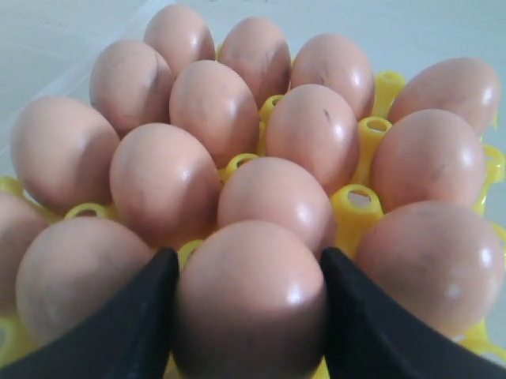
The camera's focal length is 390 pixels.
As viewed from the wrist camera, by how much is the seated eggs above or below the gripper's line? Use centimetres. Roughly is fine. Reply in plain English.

Looks like 2 centimetres up.

